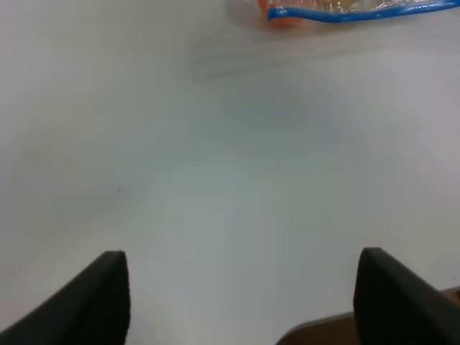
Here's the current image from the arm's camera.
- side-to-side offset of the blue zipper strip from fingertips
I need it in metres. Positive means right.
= +0.050
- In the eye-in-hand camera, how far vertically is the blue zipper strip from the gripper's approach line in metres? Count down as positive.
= -0.050
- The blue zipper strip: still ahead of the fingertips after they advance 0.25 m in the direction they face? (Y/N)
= Y.
